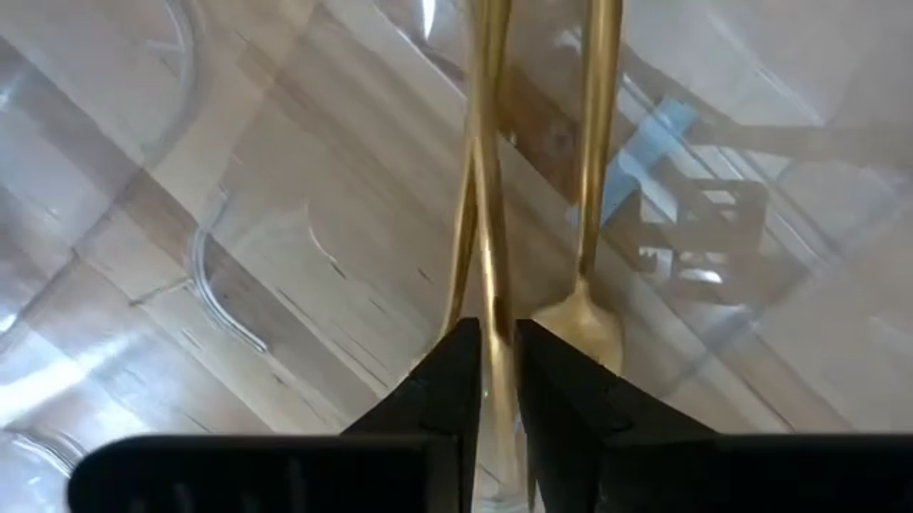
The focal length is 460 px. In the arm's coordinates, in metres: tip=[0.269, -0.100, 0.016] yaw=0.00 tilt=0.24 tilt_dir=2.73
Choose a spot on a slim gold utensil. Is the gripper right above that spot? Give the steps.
Slim gold utensil: pixel (575, 319)
Spot straight below the gripper: (515, 301)
Gap right in the image ~ 0.017 m
Gap up in the image ~ -0.003 m
Image right, in the arm's axes = (cos(yaw), sin(yaw)) = (cos(0.00), sin(0.00)) = (1.000, 0.000)
Image up, in the arm's axes = (-sin(yaw), cos(yaw)) = (0.000, 1.000)
Move = gap right * image right + gap up * image up = 0.017 * (1.000, 0.000) + (-0.003) * (0.000, 1.000) = (0.017, -0.003) m
Target = tip + move = (0.269, -0.100) + (0.017, -0.003) = (0.286, -0.103) m
Distance to move = sqrt(0.017**2 + (-0.003)**2) = 0.017 m
Lined up (within 0.02 m)? 0.017 < 0.02, so yes
